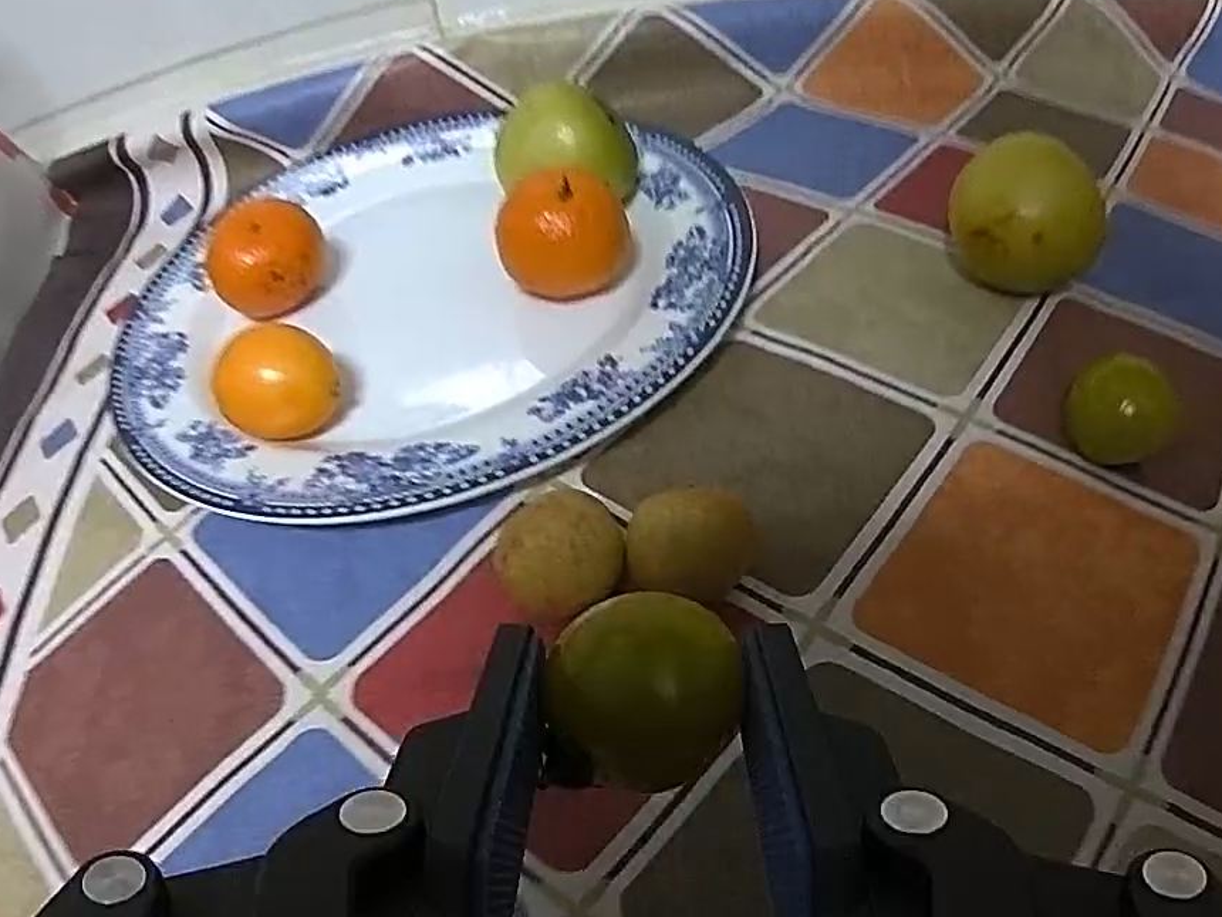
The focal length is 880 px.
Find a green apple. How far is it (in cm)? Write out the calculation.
Position in the image: (560, 125)
Opposite edges: (497, 135), (634, 145)
Apparent span = √((634 − 497)² + (145 − 135)²) = 137 px
Actual span ≈ 4.6 cm
Depth = focal length × actual span / apparent span = 880 × 4.6 / 137 = 29.5 cm
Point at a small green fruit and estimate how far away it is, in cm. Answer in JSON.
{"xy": [1120, 414], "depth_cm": 19.1}
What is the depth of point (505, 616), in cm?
19.1
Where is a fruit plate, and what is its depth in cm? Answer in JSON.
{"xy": [473, 388], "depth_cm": 24.4}
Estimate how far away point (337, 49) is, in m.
0.36
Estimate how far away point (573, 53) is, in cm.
35.6
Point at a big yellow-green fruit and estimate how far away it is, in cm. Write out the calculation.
Position in the image: (647, 677)
Opposite edges: (583, 614), (713, 757)
Apparent span = √((713 − 583)² + (757 − 614)²) = 193 px
Actual span ≈ 2.5 cm
Depth = focal length × actual span / apparent span = 880 × 2.5 / 193 = 11.4 cm
